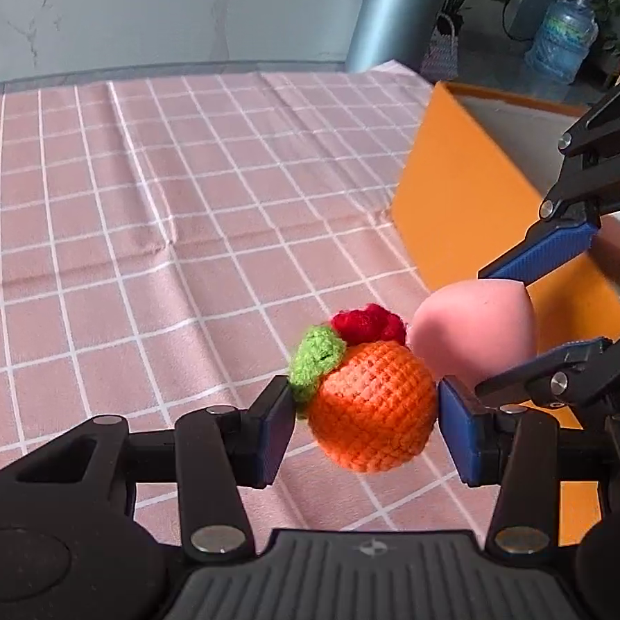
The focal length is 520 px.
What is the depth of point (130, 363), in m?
0.245
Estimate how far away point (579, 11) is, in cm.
210.0
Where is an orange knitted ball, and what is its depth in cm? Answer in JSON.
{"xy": [371, 410], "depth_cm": 13.8}
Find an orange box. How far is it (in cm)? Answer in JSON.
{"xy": [483, 164], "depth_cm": 28.8}
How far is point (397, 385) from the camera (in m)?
0.142
